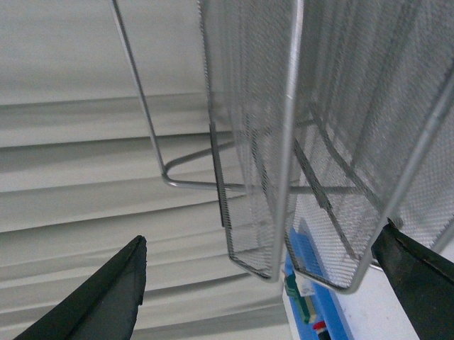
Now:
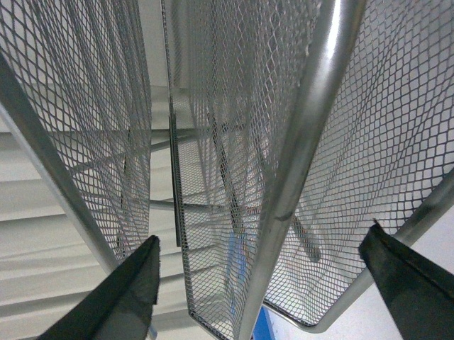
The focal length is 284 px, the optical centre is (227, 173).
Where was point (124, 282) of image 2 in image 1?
on the gripper
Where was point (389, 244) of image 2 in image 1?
on the gripper
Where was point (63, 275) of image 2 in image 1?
hidden
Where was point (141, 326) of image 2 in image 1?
on the gripper
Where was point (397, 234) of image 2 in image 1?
on the gripper
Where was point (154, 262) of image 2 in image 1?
on the gripper
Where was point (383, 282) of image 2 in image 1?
on the gripper
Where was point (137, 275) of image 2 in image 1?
on the gripper
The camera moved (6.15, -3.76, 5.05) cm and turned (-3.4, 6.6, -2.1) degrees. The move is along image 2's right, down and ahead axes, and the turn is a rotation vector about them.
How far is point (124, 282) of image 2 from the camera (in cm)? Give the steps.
Match in image 1: it moves with the camera, so can't triangulate
Estimated depth ≈ 7.5 cm
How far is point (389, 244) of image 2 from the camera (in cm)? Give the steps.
Match in image 1: it moves with the camera, so can't triangulate
Estimated depth ≈ 8.6 cm
